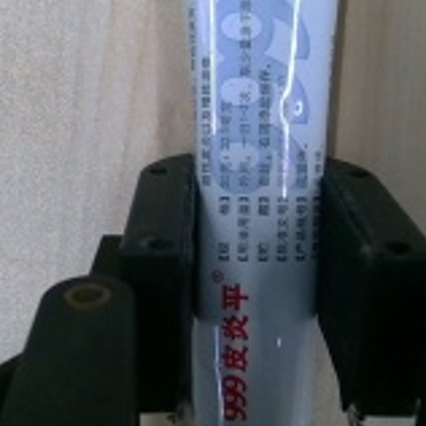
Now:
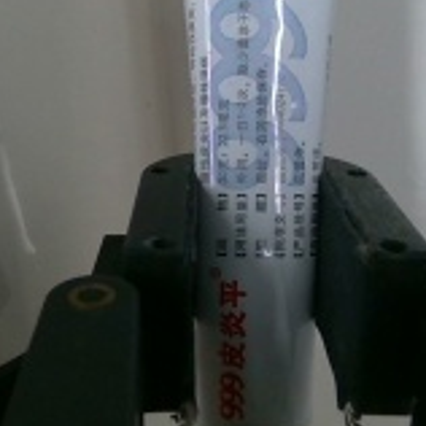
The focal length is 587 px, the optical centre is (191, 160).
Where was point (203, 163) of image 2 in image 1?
moved
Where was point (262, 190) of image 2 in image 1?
moved
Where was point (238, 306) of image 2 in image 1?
moved
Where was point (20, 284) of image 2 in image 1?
hidden
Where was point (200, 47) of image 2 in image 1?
moved
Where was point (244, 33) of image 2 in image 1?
moved
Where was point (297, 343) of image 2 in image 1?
moved
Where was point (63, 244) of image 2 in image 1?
out of view
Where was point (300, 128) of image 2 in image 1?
moved
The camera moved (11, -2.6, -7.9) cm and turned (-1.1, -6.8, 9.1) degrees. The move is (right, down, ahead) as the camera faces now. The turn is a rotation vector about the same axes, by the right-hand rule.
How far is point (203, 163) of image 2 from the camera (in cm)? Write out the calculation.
In image 1: it moved, so can't triangulate
Depth by eye ≈ 9.2 cm
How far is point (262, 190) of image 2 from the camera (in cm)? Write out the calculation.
In image 1: it moved, so can't triangulate
Depth by eye ≈ 9.0 cm
